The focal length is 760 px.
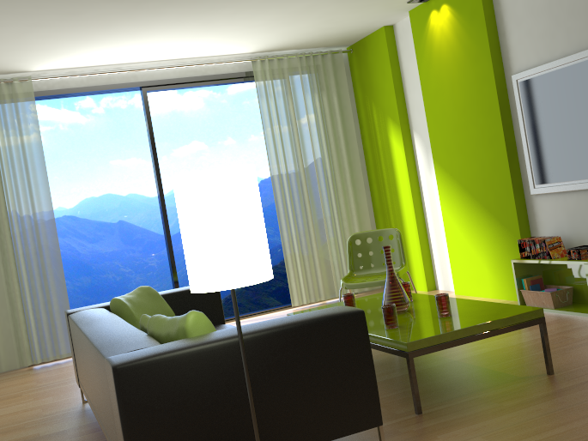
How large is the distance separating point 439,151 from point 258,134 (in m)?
7.31

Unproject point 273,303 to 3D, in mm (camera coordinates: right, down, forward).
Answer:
(-371, 1503, 13891)

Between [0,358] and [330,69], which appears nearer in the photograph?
[0,358]

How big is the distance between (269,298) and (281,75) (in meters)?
6.74

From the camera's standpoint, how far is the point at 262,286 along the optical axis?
13.9m

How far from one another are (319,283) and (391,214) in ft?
3.38

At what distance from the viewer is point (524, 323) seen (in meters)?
3.84

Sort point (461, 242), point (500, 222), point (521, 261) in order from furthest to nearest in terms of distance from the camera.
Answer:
point (461, 242), point (500, 222), point (521, 261)

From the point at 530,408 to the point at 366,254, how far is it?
2.80 metres

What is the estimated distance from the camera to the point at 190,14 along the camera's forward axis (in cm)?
582

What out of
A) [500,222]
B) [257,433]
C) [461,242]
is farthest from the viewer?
[461,242]

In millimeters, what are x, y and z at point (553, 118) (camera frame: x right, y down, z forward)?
(1878, -736, 5443)

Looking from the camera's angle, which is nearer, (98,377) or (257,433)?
(257,433)

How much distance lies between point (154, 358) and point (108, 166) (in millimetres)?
11052

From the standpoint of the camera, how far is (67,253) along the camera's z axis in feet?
42.9

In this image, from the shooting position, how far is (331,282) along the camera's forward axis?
791 cm

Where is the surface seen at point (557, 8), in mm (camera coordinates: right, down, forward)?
(1851, -1492, 5258)

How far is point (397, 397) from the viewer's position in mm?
3962

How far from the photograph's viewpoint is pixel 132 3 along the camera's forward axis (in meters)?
5.29

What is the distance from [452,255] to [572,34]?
94.6 inches

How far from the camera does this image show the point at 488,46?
589cm

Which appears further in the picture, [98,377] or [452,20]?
[452,20]

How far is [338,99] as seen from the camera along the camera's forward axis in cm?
799
